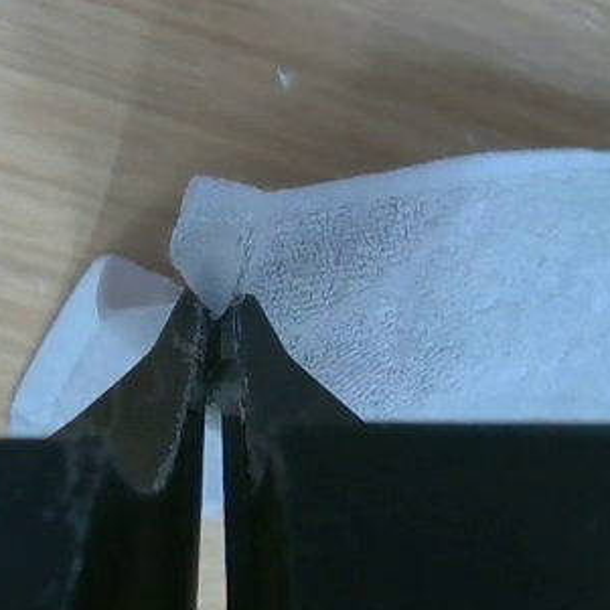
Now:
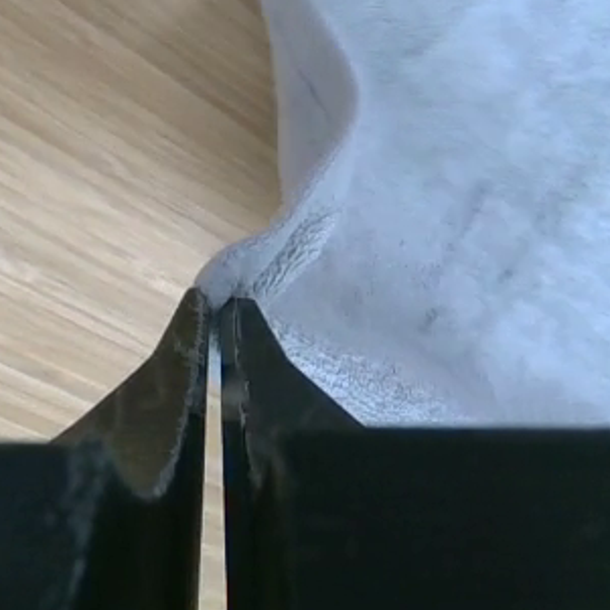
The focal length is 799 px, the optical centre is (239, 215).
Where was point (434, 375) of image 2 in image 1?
[452, 309]
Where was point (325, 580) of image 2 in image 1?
on the gripper
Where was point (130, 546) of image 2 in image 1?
on the gripper
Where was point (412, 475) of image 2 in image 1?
on the gripper
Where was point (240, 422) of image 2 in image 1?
on the gripper
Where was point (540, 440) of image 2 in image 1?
on the gripper
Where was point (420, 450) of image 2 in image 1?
on the gripper
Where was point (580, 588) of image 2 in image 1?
on the gripper
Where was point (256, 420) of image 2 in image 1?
on the gripper
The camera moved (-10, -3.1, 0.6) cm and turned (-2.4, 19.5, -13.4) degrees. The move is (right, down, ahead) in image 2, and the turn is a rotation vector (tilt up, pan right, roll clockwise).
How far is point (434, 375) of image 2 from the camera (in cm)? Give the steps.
Match in image 1: (452, 309)
Lens distortion: small
With the camera's turn undone = (452, 309) rotated by (2.4, -19.5, 13.4) degrees = (154, 287)
Disparity in x = 154 - 434 = -280 px
Pixels from centre = 154 - 239 = -85 px
Depth = (focal length * move right - pixels from centre * move ahead) / disparity = (799 * (-10) - (-85) * 0.6) / (-280) = (-7990 - (-51)) / (-280) = -7939 / (-280) = 28.4 cm
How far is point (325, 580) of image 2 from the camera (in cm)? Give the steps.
Match in image 1: it moves with the camera, so can't triangulate
Depth ≈ 3.2 cm
